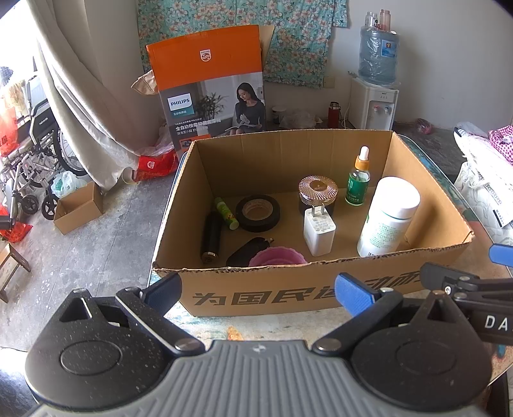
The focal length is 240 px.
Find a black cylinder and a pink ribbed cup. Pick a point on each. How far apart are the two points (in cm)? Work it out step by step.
Black cylinder: at (211, 236), depth ~ 33.7 cm
Pink ribbed cup: at (277, 257), depth ~ 30.4 cm
Offset across the image ~ 9.5 cm
Depth offset = 33.7 - 30.4 = 3.3 cm
Straight-line distance = sqrt(offset across the image**2 + depth offset**2) = sqrt(9.5**2 + 3.3**2) = 10.1 cm
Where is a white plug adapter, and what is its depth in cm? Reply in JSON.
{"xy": [319, 231], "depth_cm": 28.5}
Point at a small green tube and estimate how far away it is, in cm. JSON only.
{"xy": [226, 213], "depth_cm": 36.9}
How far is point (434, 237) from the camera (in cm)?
24.5
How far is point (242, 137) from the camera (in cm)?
33.9
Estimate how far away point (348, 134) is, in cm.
33.4
